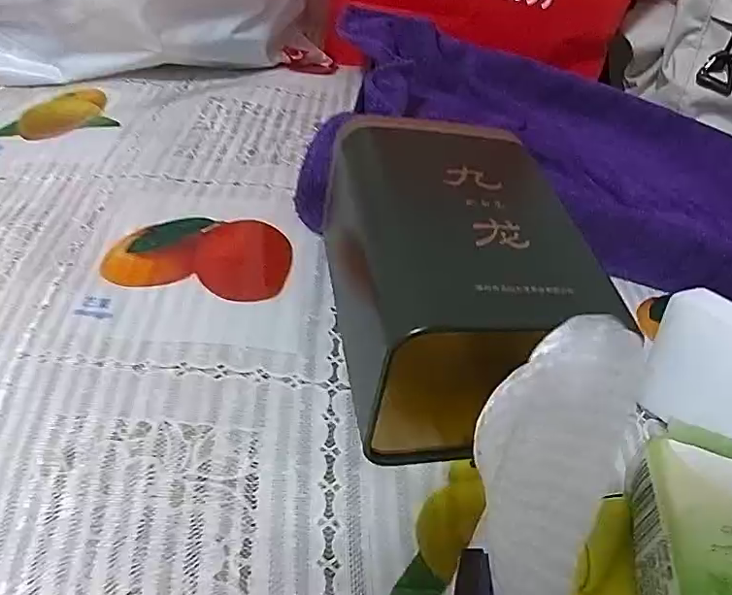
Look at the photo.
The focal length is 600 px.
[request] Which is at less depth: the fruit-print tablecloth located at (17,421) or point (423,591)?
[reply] point (423,591)
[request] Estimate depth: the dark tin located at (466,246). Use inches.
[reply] around 6.9 in
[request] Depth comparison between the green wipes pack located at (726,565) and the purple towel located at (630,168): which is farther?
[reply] the purple towel
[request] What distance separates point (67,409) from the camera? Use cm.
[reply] around 18.5 cm
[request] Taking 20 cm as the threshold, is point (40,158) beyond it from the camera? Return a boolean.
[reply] true
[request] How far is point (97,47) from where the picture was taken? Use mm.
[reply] around 350 mm
